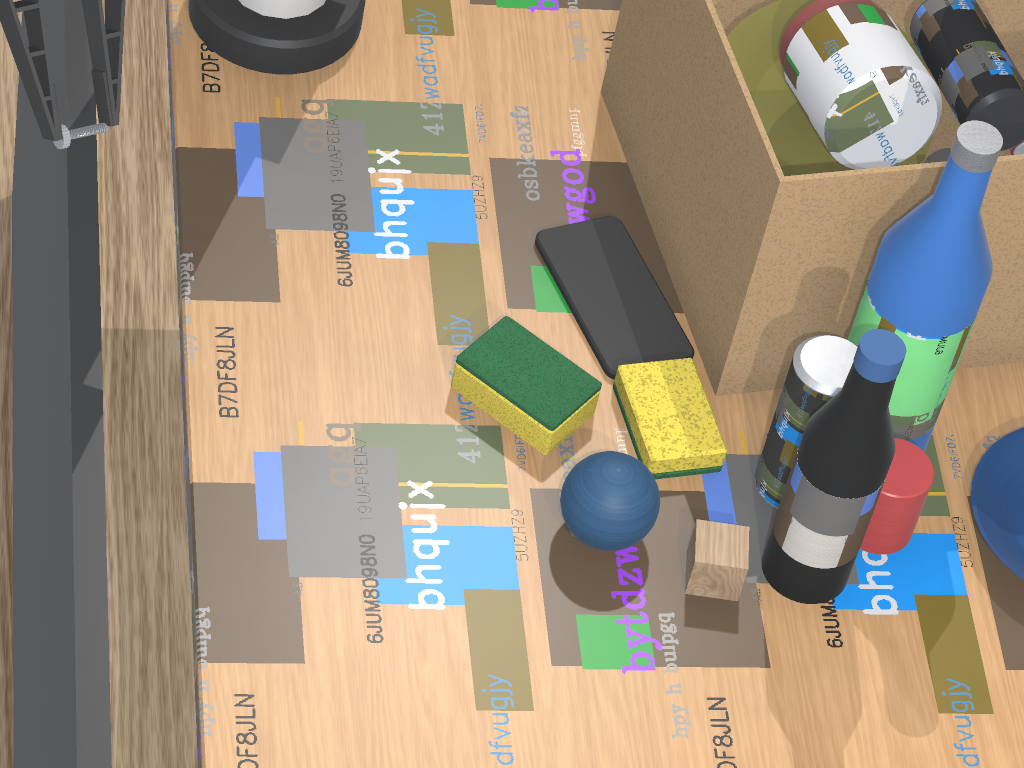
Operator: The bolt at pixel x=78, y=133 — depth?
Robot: It's 2.08 metres away.
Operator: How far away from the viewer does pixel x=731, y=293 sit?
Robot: About 2.37 metres from the camera.
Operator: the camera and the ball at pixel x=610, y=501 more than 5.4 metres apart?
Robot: nope
